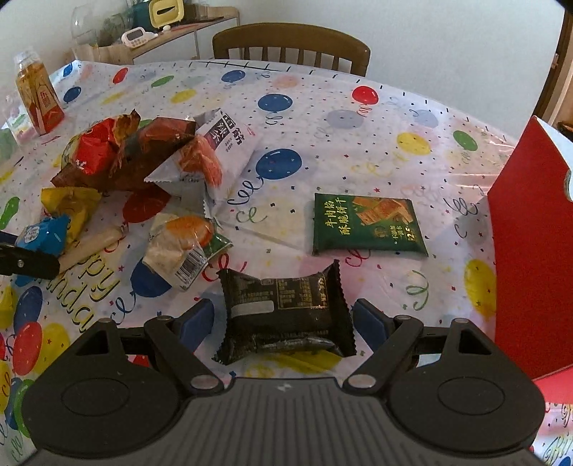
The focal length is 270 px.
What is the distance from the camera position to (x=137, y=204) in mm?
208

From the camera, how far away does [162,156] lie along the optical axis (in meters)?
0.174

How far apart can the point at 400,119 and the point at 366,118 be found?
0.161 ft

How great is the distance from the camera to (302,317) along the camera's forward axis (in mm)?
132

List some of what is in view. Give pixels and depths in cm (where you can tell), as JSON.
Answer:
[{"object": "wooden chair", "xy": [290, 43], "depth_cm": 59.2}, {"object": "green biscuit packet", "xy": [369, 226], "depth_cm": 18.1}, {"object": "small white packet", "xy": [179, 251], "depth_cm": 14.4}, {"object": "tea bottle", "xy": [38, 97]}, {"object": "balloon-print cloth", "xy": [322, 143], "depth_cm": 25.5}, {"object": "red box", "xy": [530, 251]}]

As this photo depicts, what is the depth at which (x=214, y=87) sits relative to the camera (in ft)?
1.127

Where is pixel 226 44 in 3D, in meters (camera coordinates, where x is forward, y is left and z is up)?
(0.604, 0.165, 0.559)

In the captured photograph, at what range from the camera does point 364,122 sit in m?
0.284

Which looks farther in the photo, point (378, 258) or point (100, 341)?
point (378, 258)

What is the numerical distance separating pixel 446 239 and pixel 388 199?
59 mm

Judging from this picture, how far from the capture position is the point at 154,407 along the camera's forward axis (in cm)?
4.4

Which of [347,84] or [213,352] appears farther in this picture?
[347,84]

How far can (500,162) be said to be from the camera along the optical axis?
0.259m

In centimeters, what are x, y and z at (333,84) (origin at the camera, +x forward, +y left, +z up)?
(34.0, -7.3, 22.8)

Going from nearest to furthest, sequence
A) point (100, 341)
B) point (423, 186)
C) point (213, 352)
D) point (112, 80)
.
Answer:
point (100, 341)
point (213, 352)
point (423, 186)
point (112, 80)

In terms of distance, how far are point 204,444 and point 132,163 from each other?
19.4 cm

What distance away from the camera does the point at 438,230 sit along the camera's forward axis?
193mm

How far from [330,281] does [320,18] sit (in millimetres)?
1047
